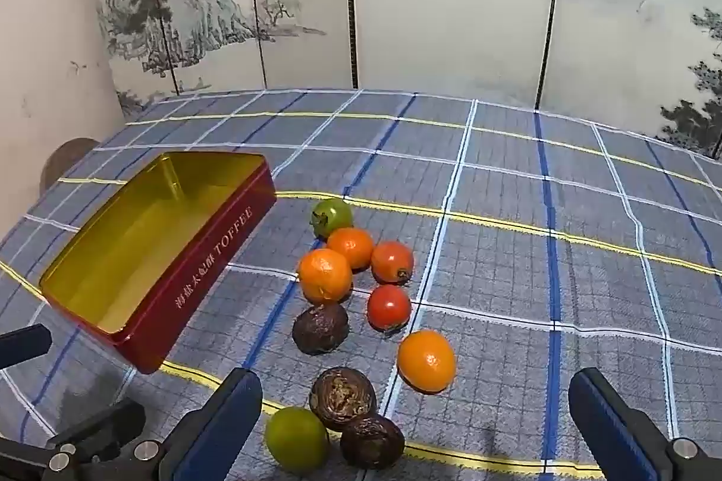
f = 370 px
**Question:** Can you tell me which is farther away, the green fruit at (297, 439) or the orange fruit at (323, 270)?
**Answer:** orange fruit

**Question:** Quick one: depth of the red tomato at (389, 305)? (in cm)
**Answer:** 24.4

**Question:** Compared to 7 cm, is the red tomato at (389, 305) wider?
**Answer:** No

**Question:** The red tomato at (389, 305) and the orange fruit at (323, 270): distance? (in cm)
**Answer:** 5.3

